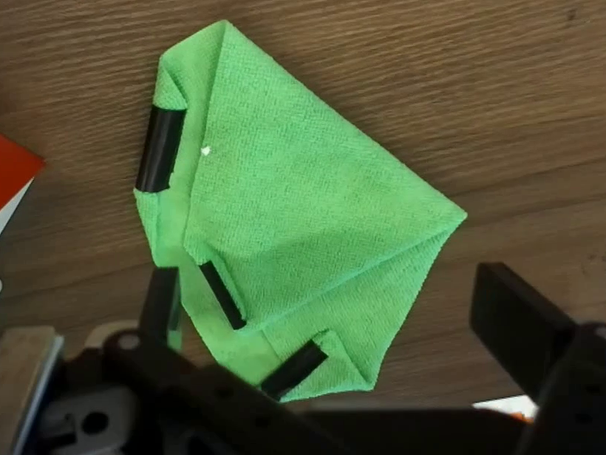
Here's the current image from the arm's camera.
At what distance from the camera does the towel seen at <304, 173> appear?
The towel seen at <304, 173> sits about 29.8cm away.

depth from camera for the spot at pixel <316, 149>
I'd estimate 29.3cm.

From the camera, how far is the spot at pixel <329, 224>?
30.9cm, roughly.

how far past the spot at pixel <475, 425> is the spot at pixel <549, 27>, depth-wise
That's about 19.8cm.

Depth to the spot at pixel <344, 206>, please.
30.8cm or so.

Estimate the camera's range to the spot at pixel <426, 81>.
Looks like 29.8cm.

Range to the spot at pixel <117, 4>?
The depth is 26.3cm.

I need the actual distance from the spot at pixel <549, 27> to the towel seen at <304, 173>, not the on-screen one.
Estimated: 14.4cm.

